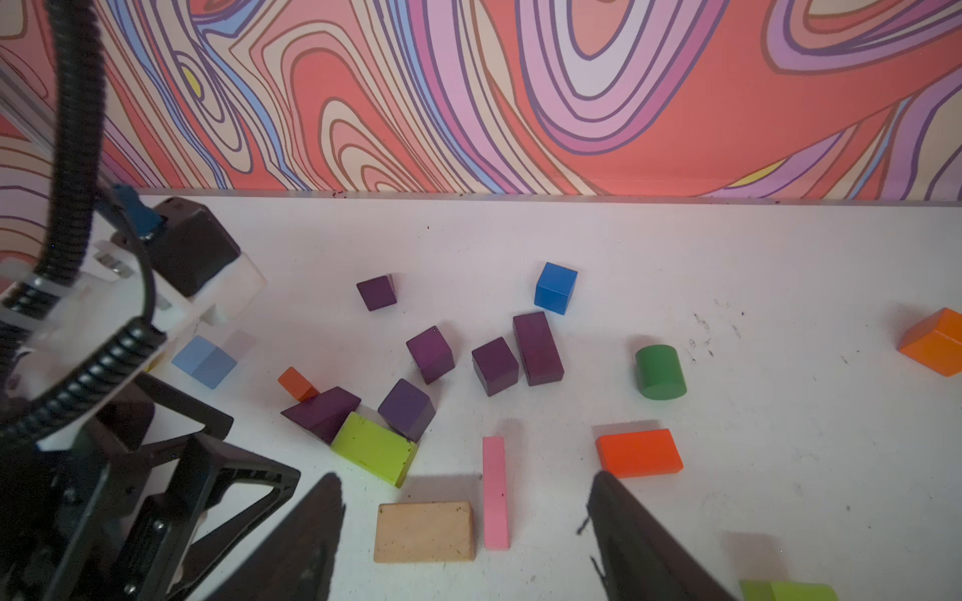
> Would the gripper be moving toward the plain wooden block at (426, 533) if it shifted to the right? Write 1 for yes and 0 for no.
0
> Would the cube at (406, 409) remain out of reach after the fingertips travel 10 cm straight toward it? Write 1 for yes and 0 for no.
1
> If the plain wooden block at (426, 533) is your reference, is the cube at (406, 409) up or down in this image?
up
